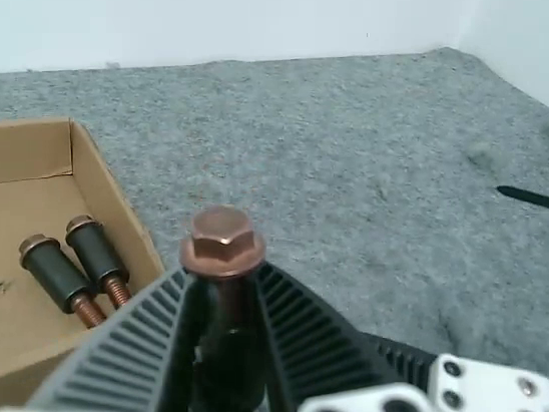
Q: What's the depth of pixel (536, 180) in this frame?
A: It's 44.0 cm away.
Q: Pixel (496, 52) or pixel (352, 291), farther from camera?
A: Pixel (496, 52) is the farther one.
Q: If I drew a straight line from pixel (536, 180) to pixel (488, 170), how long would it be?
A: That's roughly 5.1 cm.
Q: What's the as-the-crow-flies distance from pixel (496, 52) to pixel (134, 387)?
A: Roughly 70.7 cm in a straight line.
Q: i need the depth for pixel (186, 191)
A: It's 29.9 cm away.
